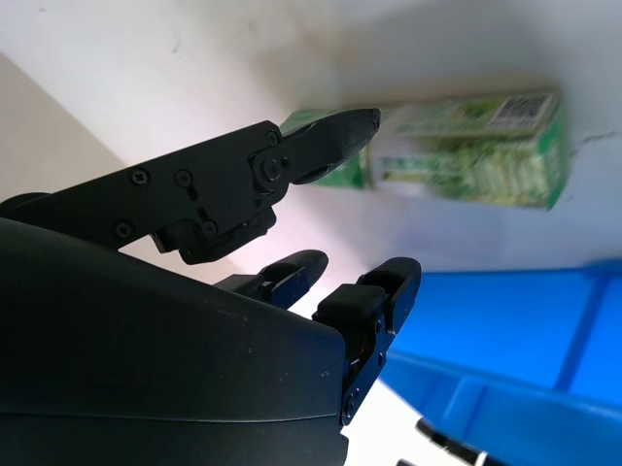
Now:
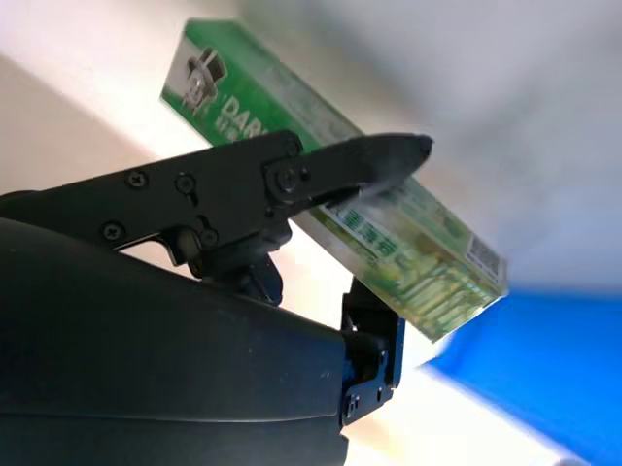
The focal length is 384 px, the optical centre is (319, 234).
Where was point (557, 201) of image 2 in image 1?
[443, 208]
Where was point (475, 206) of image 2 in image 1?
[389, 206]
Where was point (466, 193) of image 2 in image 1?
[384, 195]
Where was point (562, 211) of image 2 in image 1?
[445, 215]
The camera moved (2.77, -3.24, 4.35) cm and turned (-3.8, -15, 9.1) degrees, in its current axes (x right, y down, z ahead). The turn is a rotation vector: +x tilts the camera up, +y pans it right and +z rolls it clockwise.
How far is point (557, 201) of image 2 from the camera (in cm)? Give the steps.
Match in image 1: (443, 208)
Lens distortion: small
Corrected for the turn = (443, 208) rotated by (3.8, 15, -9.1) degrees = (560, 146)
Disparity in y = 146 - 201 = -55 px
Pixels from centre = 146 - 234 = -88 px
Depth = (focal length · move down - pixels from centre · move ahead) / disparity = (384 · (-3.24) - (-88) · 4.35) / (-55) = (-1244.16 - (-382.8)) / (-55) = -861.36 / (-55) = 15.7 cm
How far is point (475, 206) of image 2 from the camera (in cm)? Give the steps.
Match in image 1: (389, 206)
Lens distortion: small
Corrected for the turn = (389, 206) rotated by (3.8, 15, -9.1) degrees = (493, 156)
Disparity in y = 156 - 206 = -50 px
Pixels from centre = 156 - 234 = -78 px
Depth = (focal length · move down - pixels from centre · move ahead) / disparity = (384 · (-3.24) - (-78) · 4.35) / (-50) = (-1244.16 - (-339.3)) / (-50) = -904.86 / (-50) = 18.1 cm
